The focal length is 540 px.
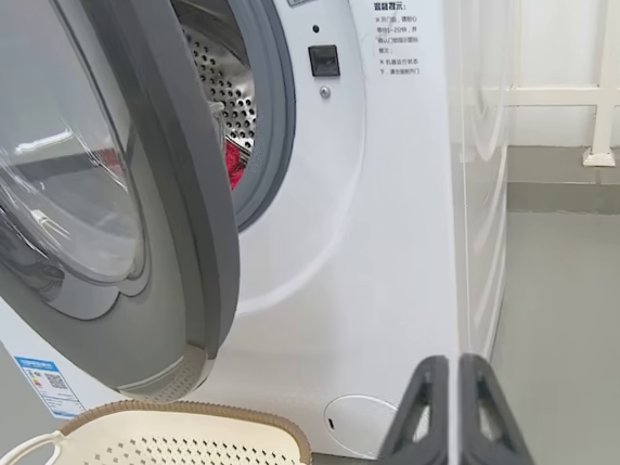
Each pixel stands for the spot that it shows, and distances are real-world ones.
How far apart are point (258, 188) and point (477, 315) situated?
0.934ft

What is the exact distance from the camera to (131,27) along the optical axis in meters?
0.27

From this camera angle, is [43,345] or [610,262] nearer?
[43,345]

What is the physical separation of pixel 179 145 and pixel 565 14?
1.20 meters

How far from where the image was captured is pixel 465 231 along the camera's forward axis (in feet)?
1.54

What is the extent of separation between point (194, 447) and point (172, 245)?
1.328ft

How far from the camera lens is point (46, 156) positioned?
0.62m

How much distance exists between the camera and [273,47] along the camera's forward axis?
45.6 centimetres

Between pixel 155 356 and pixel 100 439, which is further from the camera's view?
pixel 100 439

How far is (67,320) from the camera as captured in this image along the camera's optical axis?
534 millimetres

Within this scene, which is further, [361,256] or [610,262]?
[610,262]

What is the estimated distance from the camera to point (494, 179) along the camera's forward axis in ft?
2.23

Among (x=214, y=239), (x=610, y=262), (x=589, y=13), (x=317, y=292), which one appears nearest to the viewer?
(x=214, y=239)

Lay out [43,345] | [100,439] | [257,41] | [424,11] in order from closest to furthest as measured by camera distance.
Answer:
[424,11], [257,41], [100,439], [43,345]

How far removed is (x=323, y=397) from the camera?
59.6 centimetres

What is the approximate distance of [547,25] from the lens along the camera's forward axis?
122.2 centimetres

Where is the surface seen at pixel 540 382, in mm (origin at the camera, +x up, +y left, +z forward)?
(-215, -331, 715)

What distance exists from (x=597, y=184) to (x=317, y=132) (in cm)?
91.3

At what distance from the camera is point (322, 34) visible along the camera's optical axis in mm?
437

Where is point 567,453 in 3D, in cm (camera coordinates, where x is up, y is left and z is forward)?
(-27.4, -31.6, 58.9)

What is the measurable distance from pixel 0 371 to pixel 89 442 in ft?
1.62

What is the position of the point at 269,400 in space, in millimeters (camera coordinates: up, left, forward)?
(-197, 50, 632)

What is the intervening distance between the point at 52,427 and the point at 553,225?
3.342 feet
